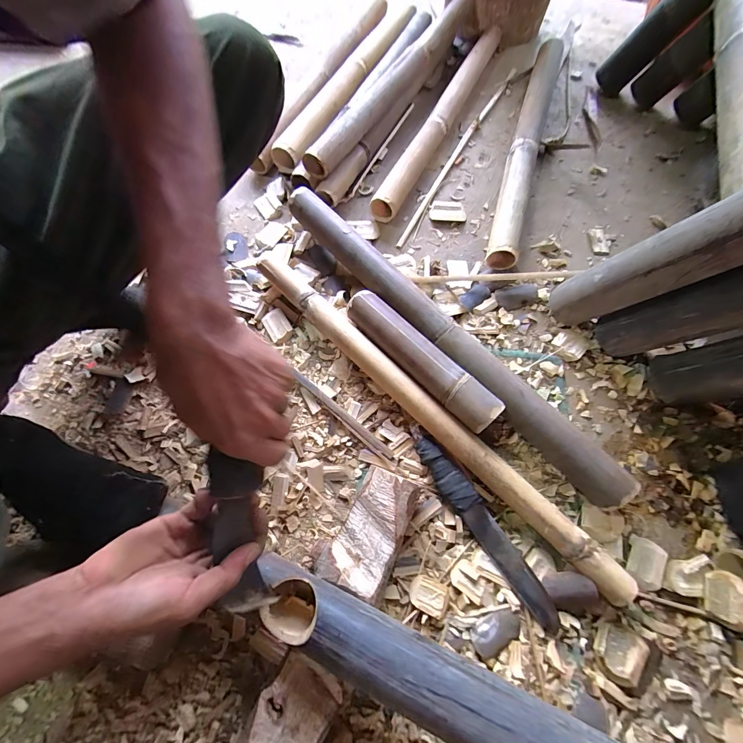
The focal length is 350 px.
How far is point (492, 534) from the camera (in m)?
0.437
